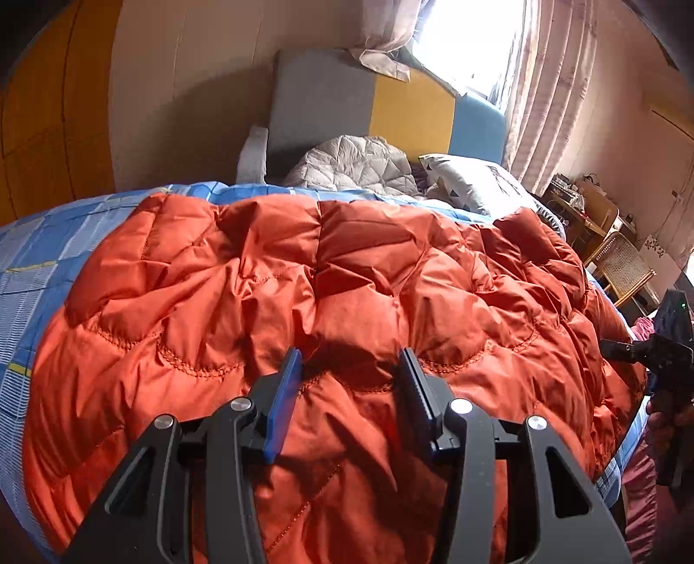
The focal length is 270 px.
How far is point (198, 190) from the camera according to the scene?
13.07 inches

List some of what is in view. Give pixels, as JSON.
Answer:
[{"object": "orange quilted puffer jacket", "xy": [330, 303]}, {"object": "blue plaid bedsheet", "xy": [39, 268]}]

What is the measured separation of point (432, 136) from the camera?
3.090 feet

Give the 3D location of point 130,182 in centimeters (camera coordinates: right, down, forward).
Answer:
(-118.8, -58.9, 100.7)

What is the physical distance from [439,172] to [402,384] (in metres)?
0.844

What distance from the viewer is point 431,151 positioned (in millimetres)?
975

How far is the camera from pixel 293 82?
71.9 cm

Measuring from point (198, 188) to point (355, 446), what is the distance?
1.305ft

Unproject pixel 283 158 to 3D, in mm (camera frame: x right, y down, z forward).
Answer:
(-231, -473, 856)

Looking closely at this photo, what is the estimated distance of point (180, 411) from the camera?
83 mm

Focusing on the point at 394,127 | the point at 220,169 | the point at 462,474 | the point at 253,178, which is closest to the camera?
the point at 462,474

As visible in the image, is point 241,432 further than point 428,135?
No

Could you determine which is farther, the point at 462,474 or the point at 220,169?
the point at 220,169

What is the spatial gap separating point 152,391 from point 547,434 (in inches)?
5.63

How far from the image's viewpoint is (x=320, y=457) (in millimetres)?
81

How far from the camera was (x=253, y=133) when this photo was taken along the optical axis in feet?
2.289

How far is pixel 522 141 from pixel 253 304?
1645 mm

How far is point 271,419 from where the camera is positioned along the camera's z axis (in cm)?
6.9
